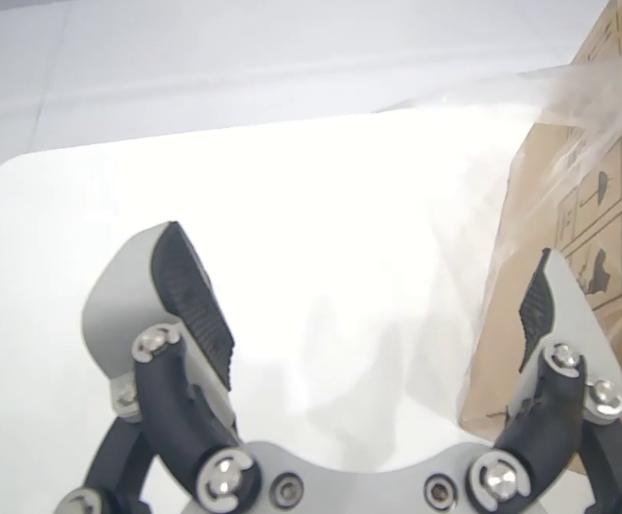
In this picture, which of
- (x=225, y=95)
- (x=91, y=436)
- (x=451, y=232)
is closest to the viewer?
(x=91, y=436)

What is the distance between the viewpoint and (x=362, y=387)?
233 millimetres

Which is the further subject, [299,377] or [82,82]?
[82,82]

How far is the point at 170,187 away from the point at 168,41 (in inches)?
57.55

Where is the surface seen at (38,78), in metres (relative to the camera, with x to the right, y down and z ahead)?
(-0.982, -0.638, 1.357)

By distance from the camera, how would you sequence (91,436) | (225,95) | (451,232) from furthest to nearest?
(225,95) > (451,232) > (91,436)

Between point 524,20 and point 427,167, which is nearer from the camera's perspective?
point 427,167

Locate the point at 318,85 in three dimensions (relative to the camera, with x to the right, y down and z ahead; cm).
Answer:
(2.4, -64.2, 132.8)

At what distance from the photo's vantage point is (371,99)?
1.288m

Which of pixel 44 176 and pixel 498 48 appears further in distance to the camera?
pixel 498 48

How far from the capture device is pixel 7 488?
22.1 centimetres

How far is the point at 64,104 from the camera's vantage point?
4.244 ft

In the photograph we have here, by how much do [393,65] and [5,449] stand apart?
153.0cm

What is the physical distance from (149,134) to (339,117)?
1.087m

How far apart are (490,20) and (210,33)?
125.6 cm

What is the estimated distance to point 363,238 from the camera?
0.915ft

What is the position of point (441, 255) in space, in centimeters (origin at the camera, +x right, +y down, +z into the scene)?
(10.0, -0.1, 26.9)

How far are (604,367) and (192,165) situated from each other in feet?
1.014

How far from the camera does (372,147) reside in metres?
0.316

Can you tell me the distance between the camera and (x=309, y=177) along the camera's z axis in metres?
0.306

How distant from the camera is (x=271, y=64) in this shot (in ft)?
4.536

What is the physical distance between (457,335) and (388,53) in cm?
148.5

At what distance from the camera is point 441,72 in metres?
1.354
